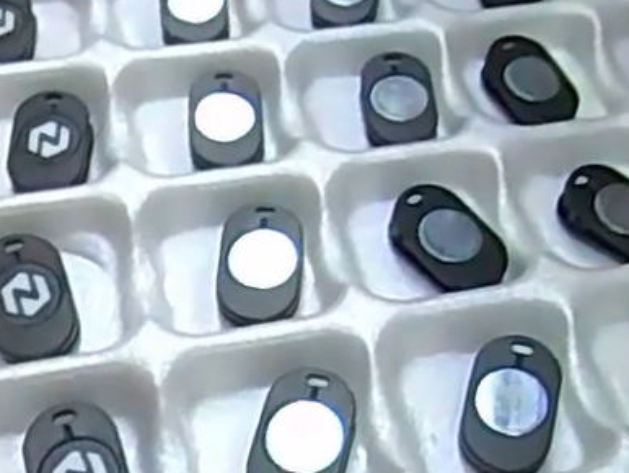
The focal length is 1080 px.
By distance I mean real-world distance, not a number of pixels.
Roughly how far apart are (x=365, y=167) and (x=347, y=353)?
0.173ft

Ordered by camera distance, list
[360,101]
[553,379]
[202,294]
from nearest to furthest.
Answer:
[553,379] < [202,294] < [360,101]

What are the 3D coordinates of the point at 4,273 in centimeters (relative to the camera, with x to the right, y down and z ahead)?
(-6.4, 0.8, 22.4)

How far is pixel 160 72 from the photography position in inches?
10.59

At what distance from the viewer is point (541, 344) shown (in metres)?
0.215

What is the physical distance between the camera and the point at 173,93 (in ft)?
0.885

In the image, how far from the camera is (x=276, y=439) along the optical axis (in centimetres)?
20.2

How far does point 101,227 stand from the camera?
23.8 cm

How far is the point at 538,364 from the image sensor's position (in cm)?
21.2

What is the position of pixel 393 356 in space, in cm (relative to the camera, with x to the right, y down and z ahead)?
(1.6, 2.4, 21.7)

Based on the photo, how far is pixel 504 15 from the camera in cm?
28.2

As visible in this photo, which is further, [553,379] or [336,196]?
[336,196]

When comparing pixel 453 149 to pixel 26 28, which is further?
pixel 26 28

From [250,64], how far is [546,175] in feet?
0.253

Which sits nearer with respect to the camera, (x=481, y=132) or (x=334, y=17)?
(x=481, y=132)

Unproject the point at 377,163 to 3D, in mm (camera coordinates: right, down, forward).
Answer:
(14, -17, 248)

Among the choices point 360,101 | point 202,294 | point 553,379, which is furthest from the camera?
point 360,101

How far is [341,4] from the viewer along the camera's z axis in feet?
0.947

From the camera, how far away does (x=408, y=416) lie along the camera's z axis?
21.4 centimetres

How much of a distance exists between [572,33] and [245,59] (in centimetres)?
8.6

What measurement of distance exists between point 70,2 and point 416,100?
101 mm

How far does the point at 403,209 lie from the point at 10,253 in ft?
0.278

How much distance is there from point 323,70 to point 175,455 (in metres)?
0.114
